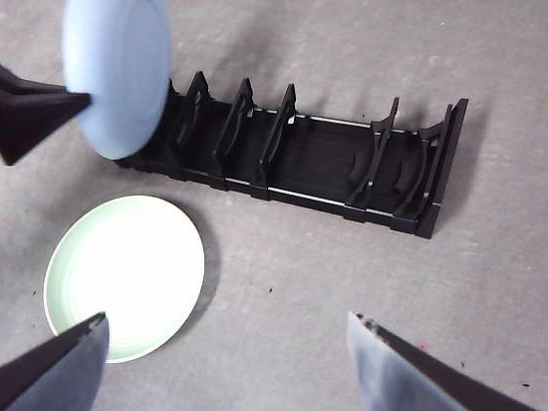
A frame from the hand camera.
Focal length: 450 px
**Which one is closer to the fingertips here, the rack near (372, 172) or the green plate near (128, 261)?**
the rack

